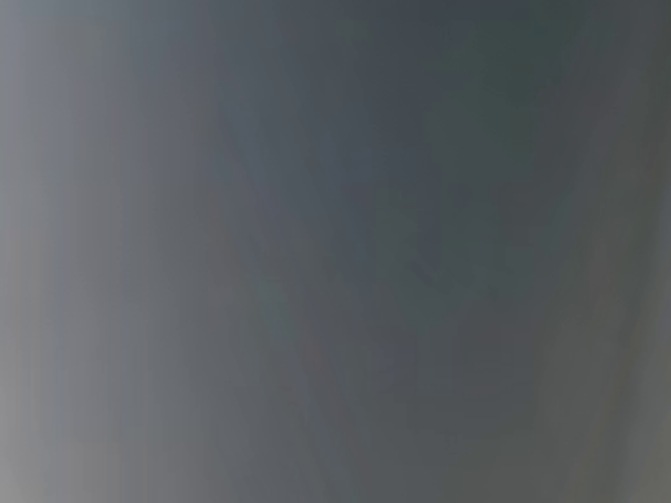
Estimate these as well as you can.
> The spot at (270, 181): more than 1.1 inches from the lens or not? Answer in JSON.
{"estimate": true}
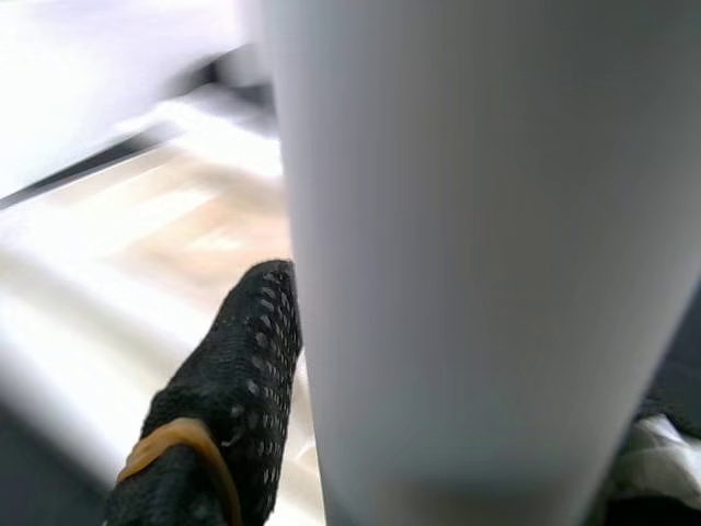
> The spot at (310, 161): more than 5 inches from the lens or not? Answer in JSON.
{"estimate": false}
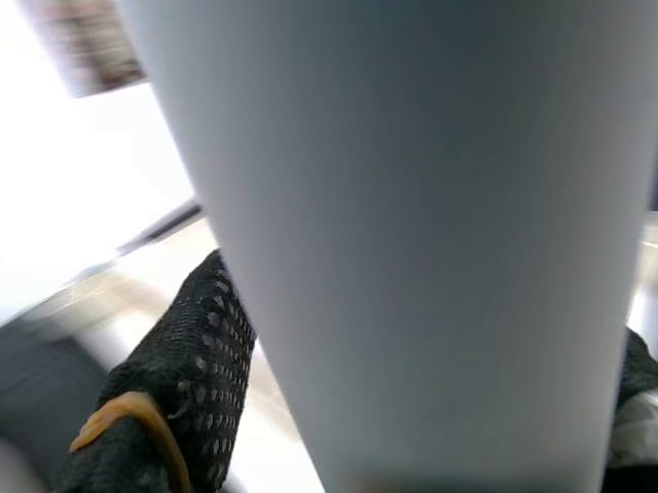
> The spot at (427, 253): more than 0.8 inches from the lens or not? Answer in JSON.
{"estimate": true}
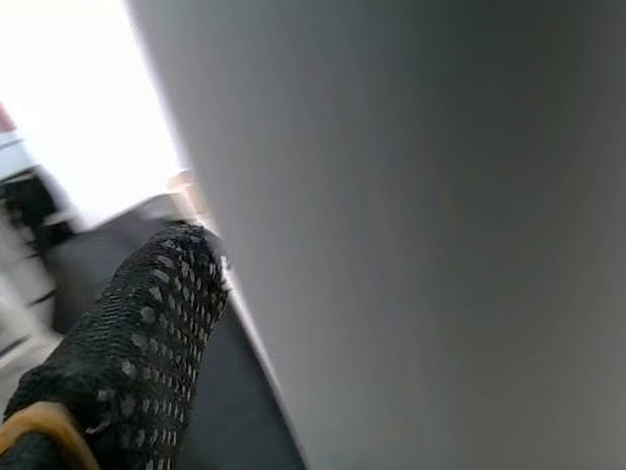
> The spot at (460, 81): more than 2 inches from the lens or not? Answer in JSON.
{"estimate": false}
